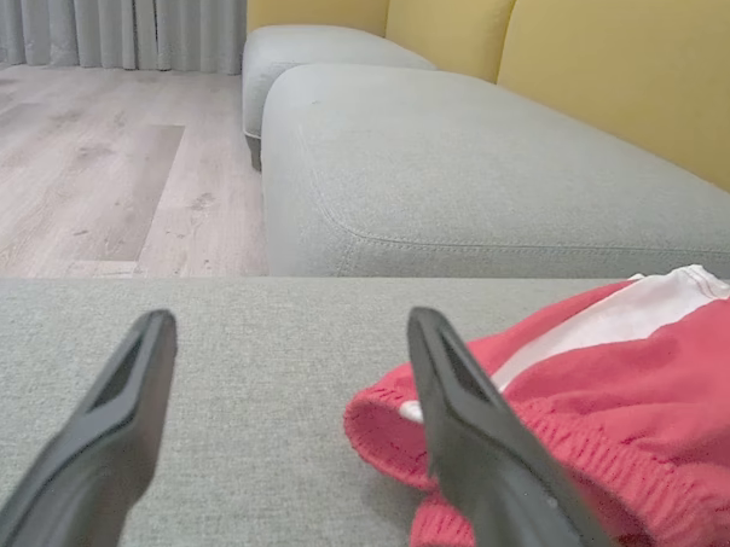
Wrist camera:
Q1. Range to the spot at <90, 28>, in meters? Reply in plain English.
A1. Relative to the camera, the spot at <90, 28> sits at a depth of 3.126 metres.

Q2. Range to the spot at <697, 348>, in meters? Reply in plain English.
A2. Relative to the camera, the spot at <697, 348> sits at a depth of 0.268 metres.

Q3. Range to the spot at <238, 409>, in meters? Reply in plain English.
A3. Relative to the camera, the spot at <238, 409> sits at a depth of 0.249 metres.

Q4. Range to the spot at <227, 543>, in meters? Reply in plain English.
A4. Relative to the camera, the spot at <227, 543> sits at a depth of 0.189 metres.

